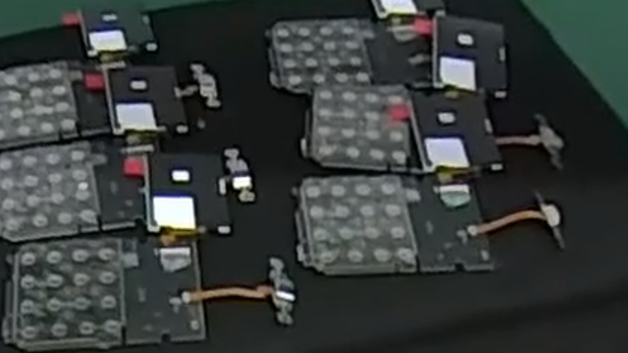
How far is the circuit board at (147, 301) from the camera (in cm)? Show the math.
Edge pixels: (3, 298), (295, 289)
Physical span ≈ 12.1 cm
Span in pixels = √((295 − 3)² + (298 − 289)²) = 292 px
Focal length ≈ 1090 px
Distance = focal length × physical span / span in pixels = 1090 × 12.1 / 292 = 45.2 cm
